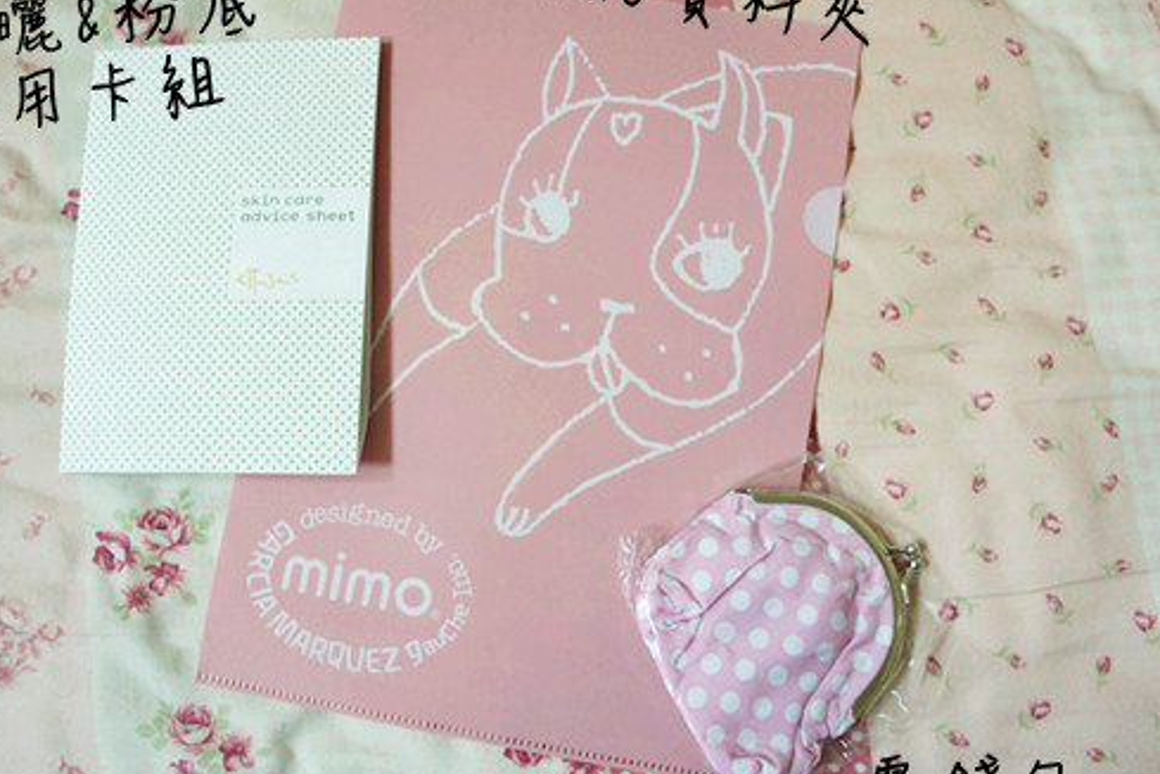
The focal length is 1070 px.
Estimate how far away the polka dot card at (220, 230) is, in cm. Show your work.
Edge pixels: (220, 42), (220, 473)
Actual span ≈ 17.8 cm
Span in the image = 473 − 42 = 431 px
Depth = focal length × actual span ÷ span in the image = 1070 × 17.8 ÷ 431 = 44.2 cm
